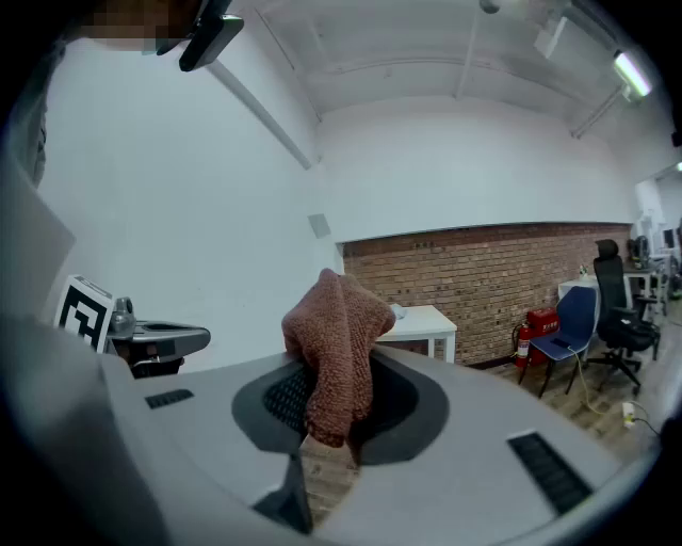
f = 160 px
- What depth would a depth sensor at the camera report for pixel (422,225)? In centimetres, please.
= 133.1
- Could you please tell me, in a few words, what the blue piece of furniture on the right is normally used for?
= Sitting on
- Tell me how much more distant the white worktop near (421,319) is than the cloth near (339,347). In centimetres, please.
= 99.3
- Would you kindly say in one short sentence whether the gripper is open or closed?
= The gripper is closed on the item it is holding.
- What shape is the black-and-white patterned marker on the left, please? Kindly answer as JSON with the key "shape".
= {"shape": "square"}
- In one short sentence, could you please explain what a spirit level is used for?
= A spirit level is used to check whether a surface is perfectly horizontal or vertical.
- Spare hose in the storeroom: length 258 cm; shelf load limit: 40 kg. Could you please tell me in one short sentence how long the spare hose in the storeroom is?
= The spare hose is 258 cm long.
